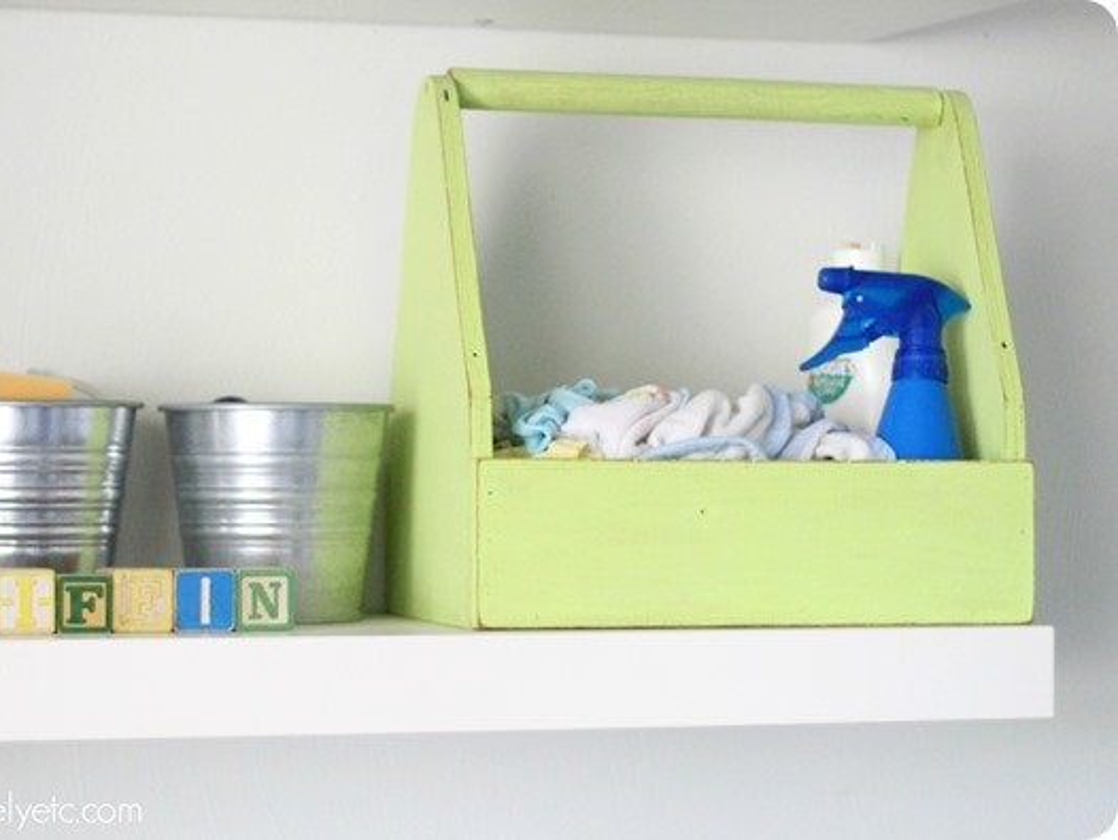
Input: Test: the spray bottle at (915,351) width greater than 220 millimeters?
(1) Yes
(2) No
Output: 2
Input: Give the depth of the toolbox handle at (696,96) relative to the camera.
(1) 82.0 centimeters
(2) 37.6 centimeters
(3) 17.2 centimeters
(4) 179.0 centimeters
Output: 4
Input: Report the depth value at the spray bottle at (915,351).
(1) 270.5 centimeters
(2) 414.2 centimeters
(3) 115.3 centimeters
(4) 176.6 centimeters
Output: 4
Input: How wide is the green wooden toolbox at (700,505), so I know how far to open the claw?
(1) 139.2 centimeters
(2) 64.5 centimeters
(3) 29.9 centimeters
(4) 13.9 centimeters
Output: 3
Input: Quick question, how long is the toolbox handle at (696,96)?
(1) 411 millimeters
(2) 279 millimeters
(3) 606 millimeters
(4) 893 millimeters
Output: 2
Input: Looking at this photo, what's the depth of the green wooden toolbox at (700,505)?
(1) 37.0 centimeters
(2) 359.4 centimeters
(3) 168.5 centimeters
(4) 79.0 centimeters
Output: 3
